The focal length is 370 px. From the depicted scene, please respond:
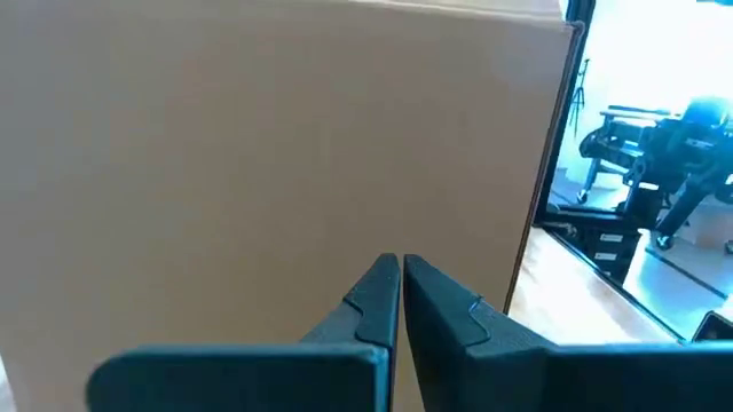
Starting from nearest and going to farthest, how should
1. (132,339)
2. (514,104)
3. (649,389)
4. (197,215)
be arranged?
(649,389) → (514,104) → (197,215) → (132,339)

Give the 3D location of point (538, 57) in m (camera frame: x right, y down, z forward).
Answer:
(0.060, -0.053, 0.129)

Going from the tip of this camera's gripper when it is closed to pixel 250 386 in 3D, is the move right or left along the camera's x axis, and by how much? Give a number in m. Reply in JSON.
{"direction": "left", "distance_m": 0.021}

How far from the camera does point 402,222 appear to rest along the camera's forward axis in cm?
15.2

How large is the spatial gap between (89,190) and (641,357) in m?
0.190

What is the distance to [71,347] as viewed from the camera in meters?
0.186

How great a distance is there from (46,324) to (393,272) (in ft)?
0.635

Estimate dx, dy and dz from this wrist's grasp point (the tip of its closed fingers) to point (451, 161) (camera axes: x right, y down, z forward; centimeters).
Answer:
(2.2, -3.7, 3.3)

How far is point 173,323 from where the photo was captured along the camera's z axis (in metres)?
0.178

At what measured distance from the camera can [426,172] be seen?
0.145m

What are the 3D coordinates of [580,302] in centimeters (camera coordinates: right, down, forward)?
(24.5, 10.8, 42.8)

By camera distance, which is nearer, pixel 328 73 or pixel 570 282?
pixel 328 73

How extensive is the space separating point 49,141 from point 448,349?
17.3 cm

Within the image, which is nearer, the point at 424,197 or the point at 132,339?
the point at 424,197

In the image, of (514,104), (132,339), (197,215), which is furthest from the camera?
(132,339)

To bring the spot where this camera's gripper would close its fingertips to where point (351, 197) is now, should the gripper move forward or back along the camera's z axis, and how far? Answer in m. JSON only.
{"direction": "forward", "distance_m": 0.041}

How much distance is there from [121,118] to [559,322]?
1.368ft

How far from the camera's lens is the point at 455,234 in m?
0.153

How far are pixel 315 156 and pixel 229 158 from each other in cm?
3.5

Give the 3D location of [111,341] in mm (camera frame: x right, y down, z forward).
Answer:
(-130, 66, 184)

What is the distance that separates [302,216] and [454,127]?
70 mm

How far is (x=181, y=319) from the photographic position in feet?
0.581

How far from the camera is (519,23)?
127mm

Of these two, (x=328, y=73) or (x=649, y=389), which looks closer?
(x=649, y=389)

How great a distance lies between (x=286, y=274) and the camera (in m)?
0.164

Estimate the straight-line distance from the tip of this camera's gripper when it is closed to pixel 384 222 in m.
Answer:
0.046

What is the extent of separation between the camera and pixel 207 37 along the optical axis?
0.135 meters
